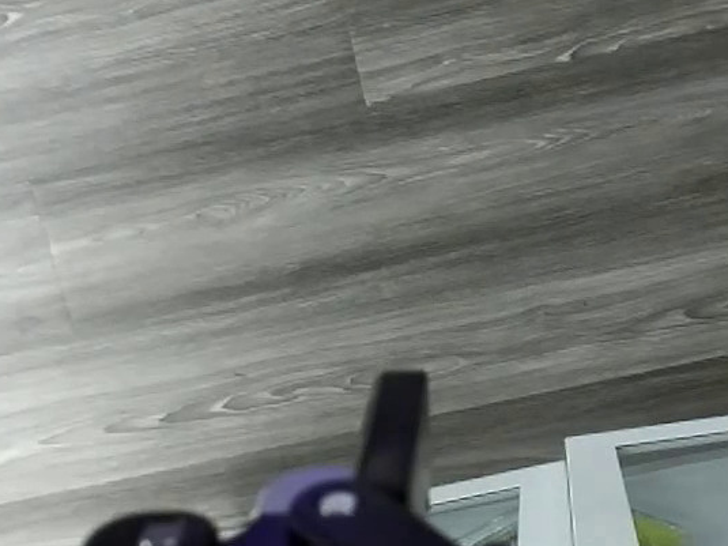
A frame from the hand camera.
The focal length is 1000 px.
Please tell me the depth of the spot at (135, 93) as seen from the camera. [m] approximately 1.5 meters
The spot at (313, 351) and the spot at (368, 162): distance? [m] approximately 0.3 meters
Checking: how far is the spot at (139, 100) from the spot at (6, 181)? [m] approximately 0.2 meters
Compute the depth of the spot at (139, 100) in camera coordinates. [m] approximately 1.5 meters
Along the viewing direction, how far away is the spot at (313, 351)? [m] approximately 1.5 meters
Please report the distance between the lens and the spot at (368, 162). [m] approximately 1.5 meters
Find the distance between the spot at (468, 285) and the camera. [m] approximately 1.5 meters
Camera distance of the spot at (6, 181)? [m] approximately 1.6 meters
